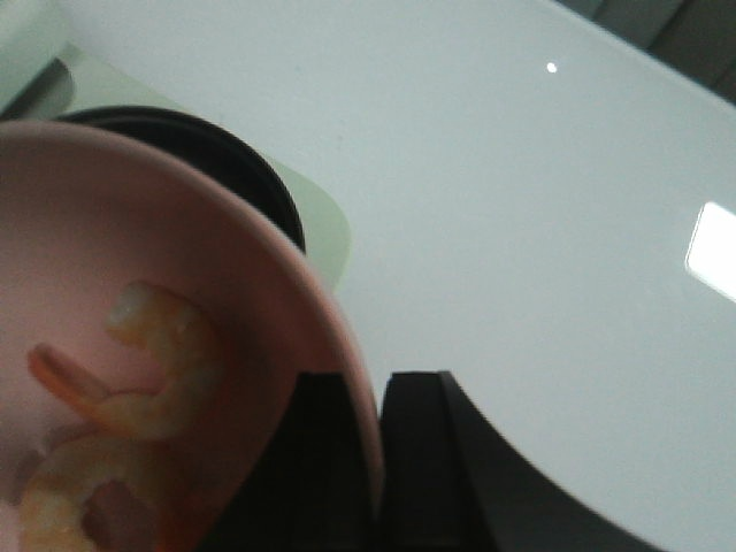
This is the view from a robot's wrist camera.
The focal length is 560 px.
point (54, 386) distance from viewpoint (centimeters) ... 15.6
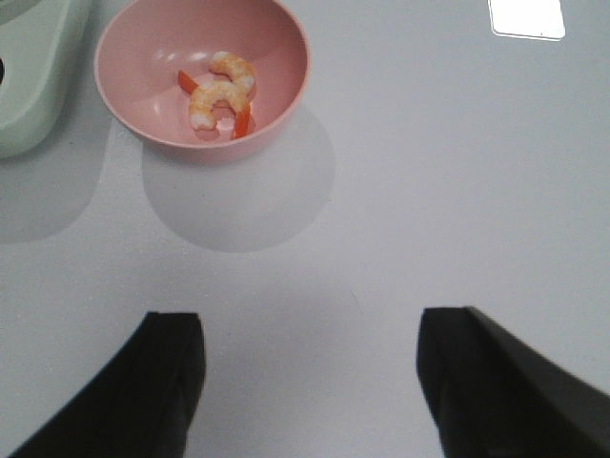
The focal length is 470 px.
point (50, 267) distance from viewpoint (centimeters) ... 30.1
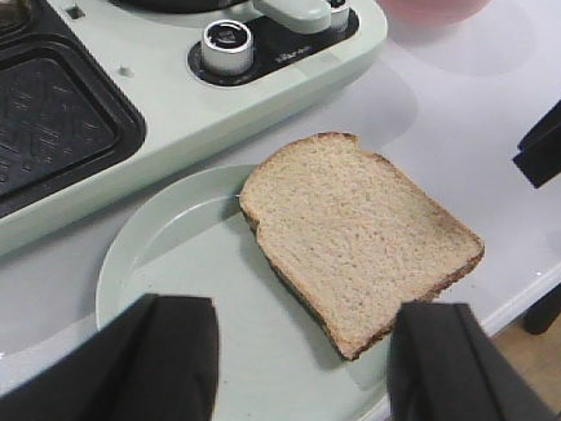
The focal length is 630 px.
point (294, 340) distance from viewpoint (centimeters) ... 37.4
